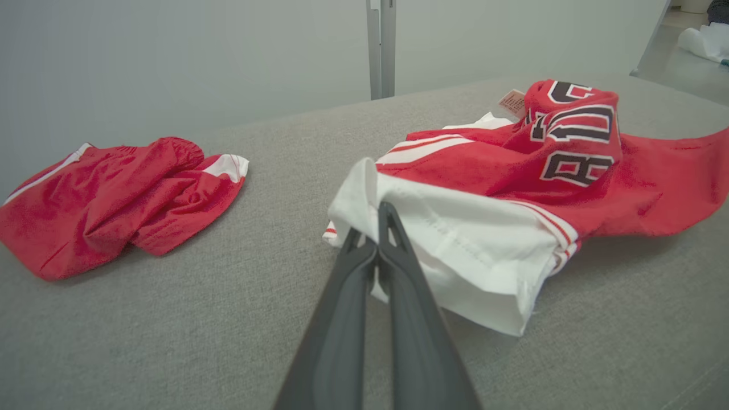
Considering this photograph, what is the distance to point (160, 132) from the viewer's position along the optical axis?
0.643 metres

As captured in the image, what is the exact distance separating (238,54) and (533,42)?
846 millimetres

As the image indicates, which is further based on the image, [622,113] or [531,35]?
[531,35]

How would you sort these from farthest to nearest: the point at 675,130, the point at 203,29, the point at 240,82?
the point at 240,82, the point at 203,29, the point at 675,130

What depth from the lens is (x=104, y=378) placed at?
0.517ft

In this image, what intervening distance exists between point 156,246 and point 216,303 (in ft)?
0.242

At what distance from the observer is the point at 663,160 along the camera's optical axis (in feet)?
0.745

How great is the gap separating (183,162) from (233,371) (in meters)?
0.202

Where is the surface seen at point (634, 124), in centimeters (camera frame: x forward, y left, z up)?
(35.4, -35.8, 9.7)

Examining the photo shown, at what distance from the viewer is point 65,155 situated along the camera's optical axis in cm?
59.5

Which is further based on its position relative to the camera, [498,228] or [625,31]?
[625,31]

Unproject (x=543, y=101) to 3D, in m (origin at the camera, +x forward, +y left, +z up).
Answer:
(0.218, -0.142, 0.076)

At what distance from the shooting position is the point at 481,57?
2.666ft

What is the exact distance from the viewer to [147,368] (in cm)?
16.2

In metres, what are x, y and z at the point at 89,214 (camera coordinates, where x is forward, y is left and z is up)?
(0.191, 0.197, -0.013)

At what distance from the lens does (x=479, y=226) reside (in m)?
0.135

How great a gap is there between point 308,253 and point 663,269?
10.86 inches

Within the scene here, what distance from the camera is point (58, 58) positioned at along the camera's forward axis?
0.500 m

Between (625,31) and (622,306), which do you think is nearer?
(622,306)

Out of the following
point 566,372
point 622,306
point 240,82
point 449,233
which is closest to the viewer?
point 449,233

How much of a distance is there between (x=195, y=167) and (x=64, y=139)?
575 mm

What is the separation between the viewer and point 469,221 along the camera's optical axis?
0.134 metres

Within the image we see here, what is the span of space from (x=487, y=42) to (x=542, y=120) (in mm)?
755
